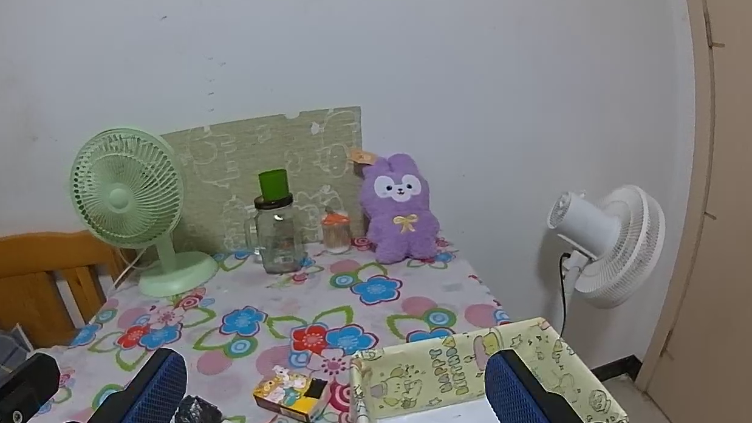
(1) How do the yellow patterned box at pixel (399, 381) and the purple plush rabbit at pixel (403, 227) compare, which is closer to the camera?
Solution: yellow patterned box
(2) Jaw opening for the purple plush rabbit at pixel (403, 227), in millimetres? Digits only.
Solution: 119
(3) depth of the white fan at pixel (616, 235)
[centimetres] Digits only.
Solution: 63.4
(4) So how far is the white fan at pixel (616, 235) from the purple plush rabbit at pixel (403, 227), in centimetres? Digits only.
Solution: 47.6
